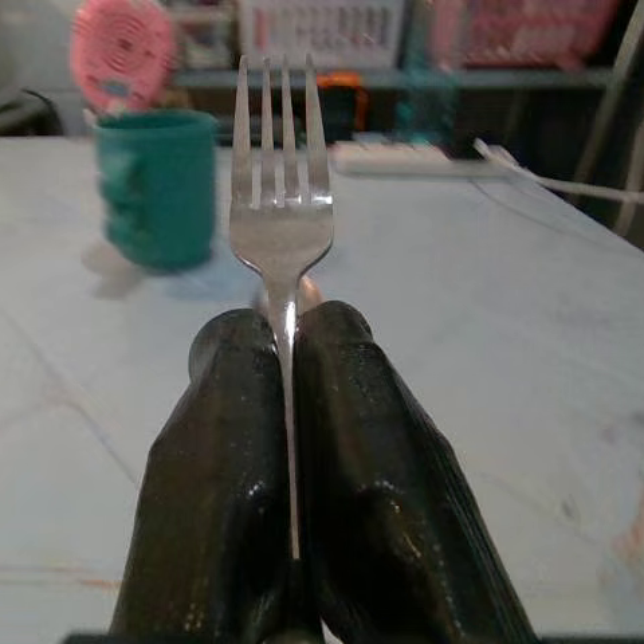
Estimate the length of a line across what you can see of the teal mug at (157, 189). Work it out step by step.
Physical size ≈ 7.4 cm
Edge pixels: (101, 189), (215, 189)
Size in the image = 215 - 101 = 114 px
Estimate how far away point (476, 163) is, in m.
0.58
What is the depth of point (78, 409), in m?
0.24
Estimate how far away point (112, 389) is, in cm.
25.6
